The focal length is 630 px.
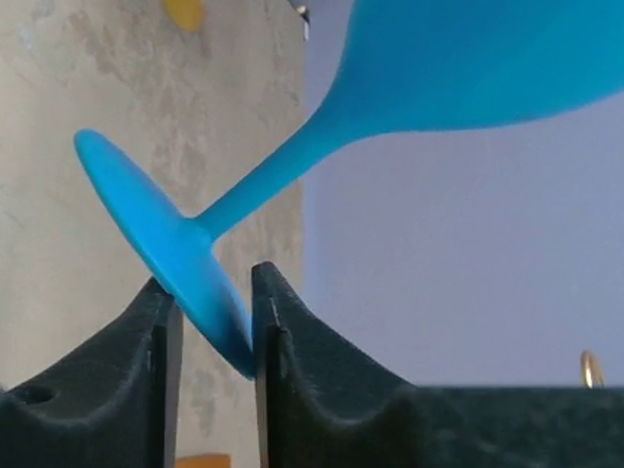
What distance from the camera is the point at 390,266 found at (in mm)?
787

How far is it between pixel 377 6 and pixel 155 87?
48.3 cm

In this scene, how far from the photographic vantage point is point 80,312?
46.5cm

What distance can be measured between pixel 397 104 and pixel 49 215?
0.372 meters

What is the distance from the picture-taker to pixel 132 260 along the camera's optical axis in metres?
0.526

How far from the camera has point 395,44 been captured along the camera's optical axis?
0.480 ft

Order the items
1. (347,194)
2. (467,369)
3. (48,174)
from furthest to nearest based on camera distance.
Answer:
1. (347,194)
2. (467,369)
3. (48,174)

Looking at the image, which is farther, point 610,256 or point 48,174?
point 610,256

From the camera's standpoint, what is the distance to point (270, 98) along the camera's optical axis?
804 mm

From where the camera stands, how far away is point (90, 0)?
1.718ft

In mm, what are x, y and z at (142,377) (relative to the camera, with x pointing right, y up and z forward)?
(-24, -20, 87)

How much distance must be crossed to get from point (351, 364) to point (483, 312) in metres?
0.664

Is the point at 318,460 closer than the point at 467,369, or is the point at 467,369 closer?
the point at 318,460

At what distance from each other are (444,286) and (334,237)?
157mm

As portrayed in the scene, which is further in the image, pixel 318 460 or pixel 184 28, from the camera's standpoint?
pixel 184 28

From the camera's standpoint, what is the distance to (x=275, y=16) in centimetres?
85.2

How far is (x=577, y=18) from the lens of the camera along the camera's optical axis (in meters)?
0.134

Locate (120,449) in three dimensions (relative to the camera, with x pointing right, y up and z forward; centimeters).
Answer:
(-2.2, -2.5, 7.1)

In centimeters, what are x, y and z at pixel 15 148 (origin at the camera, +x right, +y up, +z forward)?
(-21.6, 6.2, 43.0)

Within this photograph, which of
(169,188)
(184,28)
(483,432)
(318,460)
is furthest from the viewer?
(184,28)

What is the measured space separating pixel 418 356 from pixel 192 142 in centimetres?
35.1

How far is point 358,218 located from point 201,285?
69.6 centimetres

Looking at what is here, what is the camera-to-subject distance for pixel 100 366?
0.272 ft
